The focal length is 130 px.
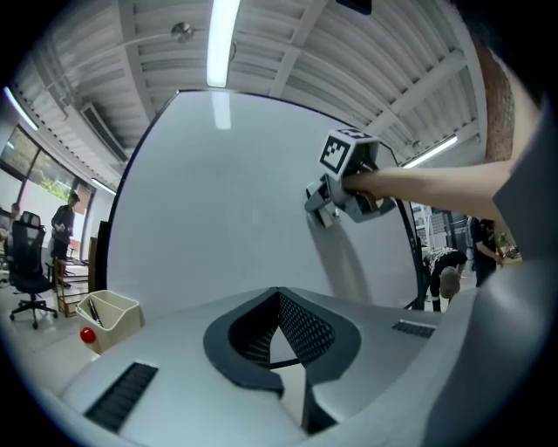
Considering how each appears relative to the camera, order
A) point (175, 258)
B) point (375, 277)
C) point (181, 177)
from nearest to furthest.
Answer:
point (175, 258) < point (181, 177) < point (375, 277)

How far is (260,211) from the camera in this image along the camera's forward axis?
0.28 m

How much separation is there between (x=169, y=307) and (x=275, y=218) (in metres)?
0.28

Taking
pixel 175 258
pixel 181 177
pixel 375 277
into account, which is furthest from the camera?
pixel 375 277

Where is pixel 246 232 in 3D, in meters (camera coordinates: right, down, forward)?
(-0.066, 0.020, 0.257)

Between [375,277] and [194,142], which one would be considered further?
[375,277]

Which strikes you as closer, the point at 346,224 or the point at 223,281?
the point at 223,281

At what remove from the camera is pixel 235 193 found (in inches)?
10.55

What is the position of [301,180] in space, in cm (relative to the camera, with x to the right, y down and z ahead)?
(5.6, -11.0, 32.7)

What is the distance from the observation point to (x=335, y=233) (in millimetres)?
322

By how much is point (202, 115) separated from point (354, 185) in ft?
1.46

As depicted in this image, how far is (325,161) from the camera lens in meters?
0.20

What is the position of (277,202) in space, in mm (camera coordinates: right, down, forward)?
(-4, -47, 292)

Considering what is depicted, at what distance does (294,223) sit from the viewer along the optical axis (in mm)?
293

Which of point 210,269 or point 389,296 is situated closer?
point 210,269

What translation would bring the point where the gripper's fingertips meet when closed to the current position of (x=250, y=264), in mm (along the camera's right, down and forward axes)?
(-64, 28, 135)

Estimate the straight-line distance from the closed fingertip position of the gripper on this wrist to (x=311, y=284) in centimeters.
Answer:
19.6

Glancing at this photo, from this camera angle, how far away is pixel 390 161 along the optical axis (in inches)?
21.99

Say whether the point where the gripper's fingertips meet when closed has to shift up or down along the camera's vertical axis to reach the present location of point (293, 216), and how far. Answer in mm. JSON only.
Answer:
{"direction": "up", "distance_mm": 69}

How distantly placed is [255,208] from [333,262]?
22.6 cm

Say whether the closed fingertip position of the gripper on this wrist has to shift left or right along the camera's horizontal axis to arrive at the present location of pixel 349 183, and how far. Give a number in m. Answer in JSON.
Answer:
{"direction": "right", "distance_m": 0.114}

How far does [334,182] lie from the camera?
213 millimetres

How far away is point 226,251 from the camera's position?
0.24 m

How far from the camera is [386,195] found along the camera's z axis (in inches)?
7.14

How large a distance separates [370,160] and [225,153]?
30.8 centimetres

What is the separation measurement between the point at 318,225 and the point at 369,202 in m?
0.14

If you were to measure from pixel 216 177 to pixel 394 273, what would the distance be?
64.2cm
